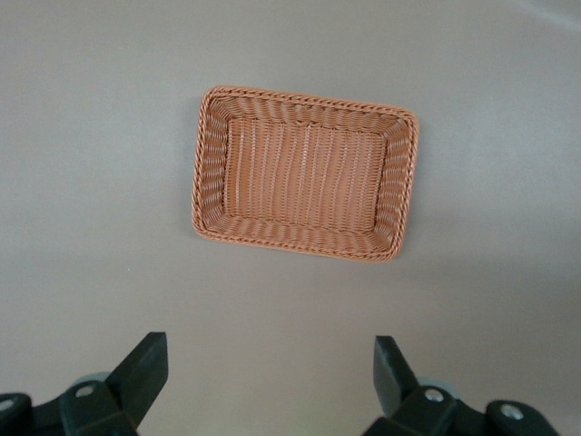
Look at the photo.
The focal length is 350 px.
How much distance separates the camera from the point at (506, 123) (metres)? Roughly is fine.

0.59

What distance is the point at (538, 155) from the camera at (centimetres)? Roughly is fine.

60

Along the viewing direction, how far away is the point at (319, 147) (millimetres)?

608

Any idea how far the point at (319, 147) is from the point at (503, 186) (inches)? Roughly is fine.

13

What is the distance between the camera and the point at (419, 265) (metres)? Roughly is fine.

0.63

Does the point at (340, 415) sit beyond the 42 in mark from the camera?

nope

